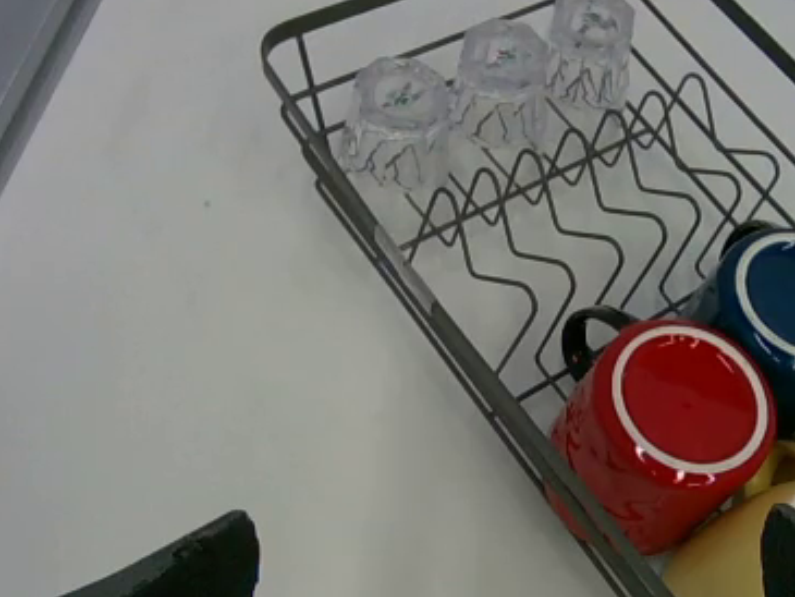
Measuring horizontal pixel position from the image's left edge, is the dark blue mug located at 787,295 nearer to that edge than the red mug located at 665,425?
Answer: no
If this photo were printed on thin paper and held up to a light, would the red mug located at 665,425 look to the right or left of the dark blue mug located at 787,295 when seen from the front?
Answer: left
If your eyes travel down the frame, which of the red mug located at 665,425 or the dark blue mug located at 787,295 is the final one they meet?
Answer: the red mug
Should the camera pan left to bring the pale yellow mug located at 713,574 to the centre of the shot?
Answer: no
